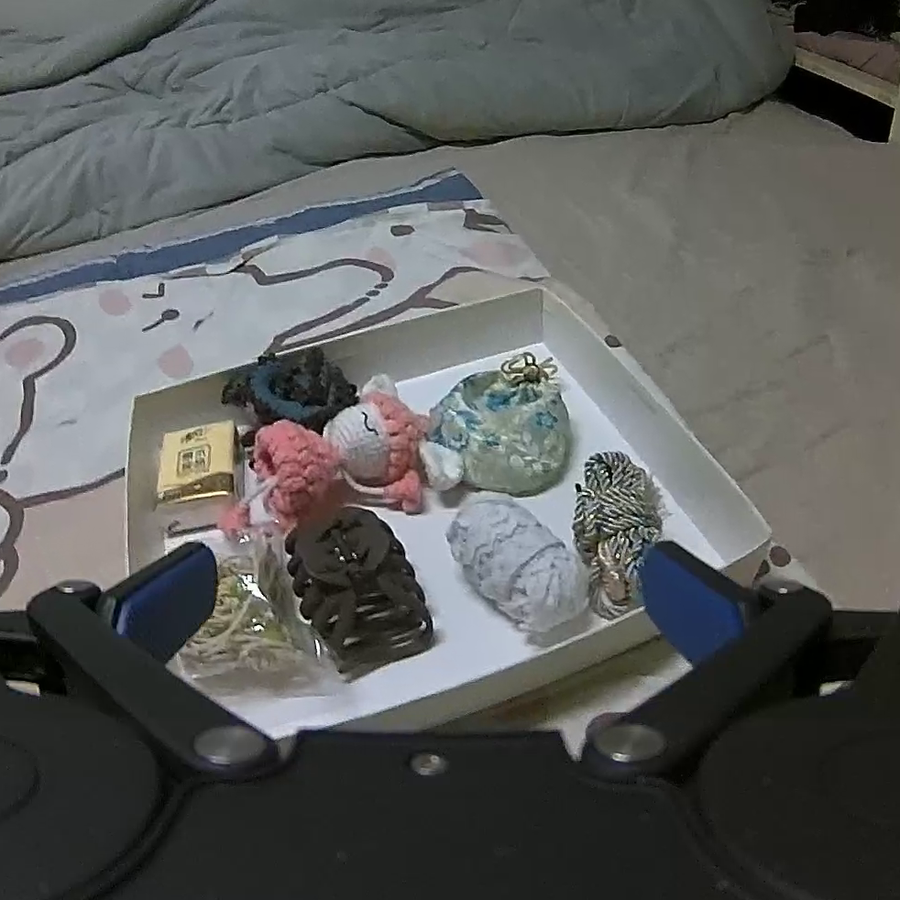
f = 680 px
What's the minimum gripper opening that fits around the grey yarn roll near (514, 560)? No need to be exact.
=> That'd be about 2 inches.
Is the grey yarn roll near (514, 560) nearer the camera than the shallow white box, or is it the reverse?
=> Looks like the grey yarn roll.
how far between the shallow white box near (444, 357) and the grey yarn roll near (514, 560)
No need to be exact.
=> They're about 8 inches apart.
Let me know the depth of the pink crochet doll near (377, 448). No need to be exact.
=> Approximately 16 inches.
